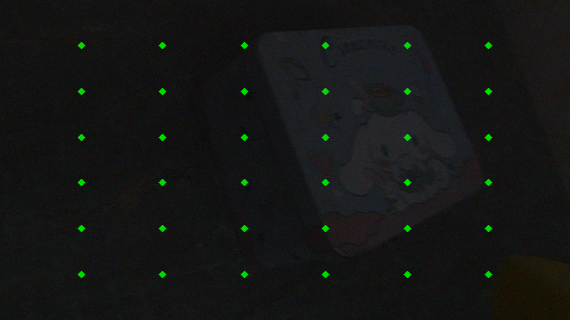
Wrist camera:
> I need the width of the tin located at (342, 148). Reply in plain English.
My estimate is 128 mm.
